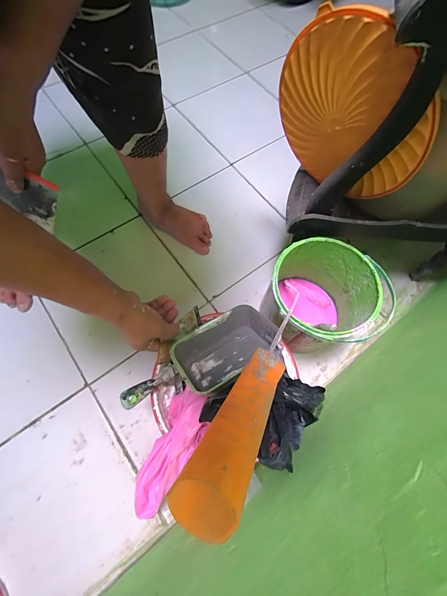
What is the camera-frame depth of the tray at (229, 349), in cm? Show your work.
Edge pixels: (180, 375), (269, 322)
Actual size across the line of sight ≈ 18.3 cm
Size in the image = √((269 − 180)² + (375 − 322)²) = 104 px
Focal length ≈ 260 px
Depth = focal length × actual size ÷ size in the image = 260 × 18.3 ÷ 104 = 45.8 cm
